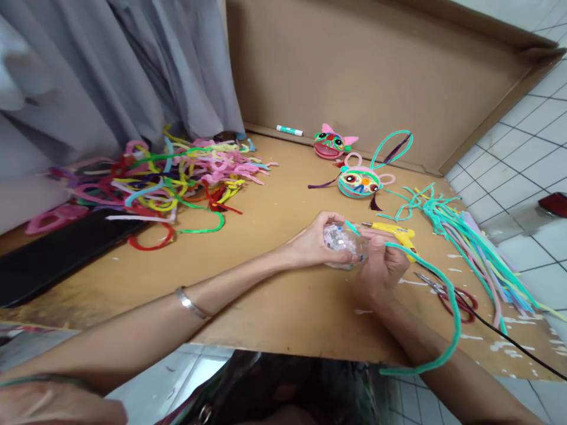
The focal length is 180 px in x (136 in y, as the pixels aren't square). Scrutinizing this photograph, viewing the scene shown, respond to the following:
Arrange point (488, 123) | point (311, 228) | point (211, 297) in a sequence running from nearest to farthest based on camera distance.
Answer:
point (211, 297)
point (311, 228)
point (488, 123)

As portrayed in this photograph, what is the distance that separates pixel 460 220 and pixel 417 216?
113mm

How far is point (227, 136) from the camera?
685 mm

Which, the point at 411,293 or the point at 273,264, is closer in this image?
the point at 273,264

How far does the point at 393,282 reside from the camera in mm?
200

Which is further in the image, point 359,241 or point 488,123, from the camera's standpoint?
point 488,123

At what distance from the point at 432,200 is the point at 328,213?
427 mm

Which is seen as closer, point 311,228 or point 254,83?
point 311,228

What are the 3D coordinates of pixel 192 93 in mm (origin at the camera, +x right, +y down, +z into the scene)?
(-169, -308, 421)

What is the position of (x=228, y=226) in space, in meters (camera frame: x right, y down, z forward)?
(-0.098, 0.036, 0.393)

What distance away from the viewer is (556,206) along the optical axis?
23.1 cm

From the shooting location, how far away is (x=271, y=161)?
0.575 metres

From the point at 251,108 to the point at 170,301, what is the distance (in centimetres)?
79.2

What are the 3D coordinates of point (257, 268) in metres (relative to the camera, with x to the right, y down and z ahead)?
(-0.030, 0.093, 0.247)

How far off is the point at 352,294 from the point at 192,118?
560 mm

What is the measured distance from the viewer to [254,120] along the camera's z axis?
74.4 centimetres

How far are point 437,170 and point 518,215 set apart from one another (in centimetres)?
40.5

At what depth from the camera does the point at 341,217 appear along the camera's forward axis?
28.3cm

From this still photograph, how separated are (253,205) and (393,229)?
0.318m

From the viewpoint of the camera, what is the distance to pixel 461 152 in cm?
57.0

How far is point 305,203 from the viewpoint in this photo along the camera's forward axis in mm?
454

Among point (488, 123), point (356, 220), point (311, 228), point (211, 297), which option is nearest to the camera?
point (211, 297)

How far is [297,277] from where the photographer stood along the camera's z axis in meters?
0.304
